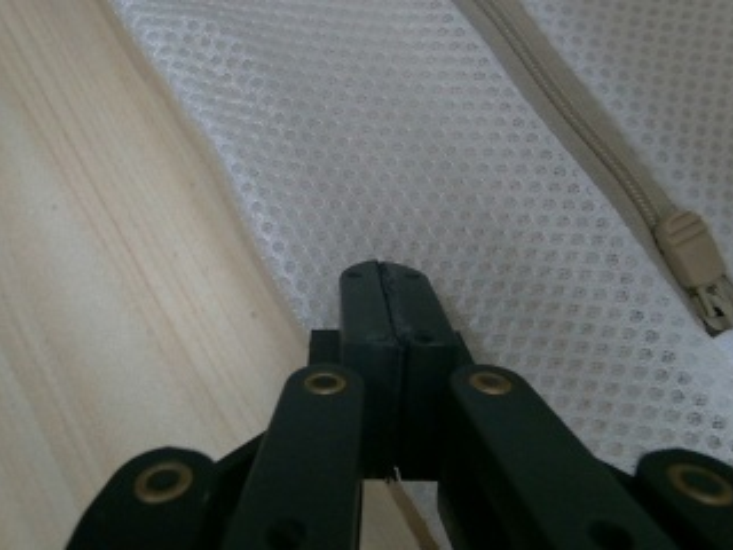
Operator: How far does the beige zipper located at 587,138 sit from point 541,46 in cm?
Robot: about 2.6 cm
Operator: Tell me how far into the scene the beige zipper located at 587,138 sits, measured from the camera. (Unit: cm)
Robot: about 11.4 cm
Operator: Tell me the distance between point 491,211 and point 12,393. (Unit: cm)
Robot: about 11.4 cm
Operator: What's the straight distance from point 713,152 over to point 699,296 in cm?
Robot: about 3.6 cm
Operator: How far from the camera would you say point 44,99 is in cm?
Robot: about 12.2 cm
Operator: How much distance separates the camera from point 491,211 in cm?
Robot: about 10.7 cm
